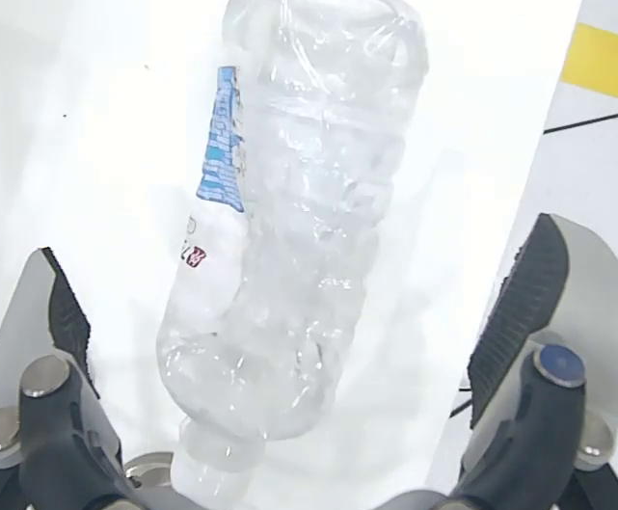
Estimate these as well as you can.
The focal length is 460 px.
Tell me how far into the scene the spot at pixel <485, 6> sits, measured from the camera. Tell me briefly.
The camera sees the spot at pixel <485, 6> at a depth of 16.3 cm.
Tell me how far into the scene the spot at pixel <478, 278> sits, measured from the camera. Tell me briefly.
The camera sees the spot at pixel <478, 278> at a depth of 18.9 cm.
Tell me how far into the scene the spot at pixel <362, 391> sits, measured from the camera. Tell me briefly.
The camera sees the spot at pixel <362, 391> at a depth of 20.3 cm.
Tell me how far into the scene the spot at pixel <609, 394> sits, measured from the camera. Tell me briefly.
The camera sees the spot at pixel <609, 394> at a depth of 8.4 cm.
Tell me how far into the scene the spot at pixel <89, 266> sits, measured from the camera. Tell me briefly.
The camera sees the spot at pixel <89, 266> at a depth of 19.2 cm.
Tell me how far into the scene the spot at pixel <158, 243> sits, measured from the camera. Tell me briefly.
The camera sees the spot at pixel <158, 243> at a depth of 19.0 cm.
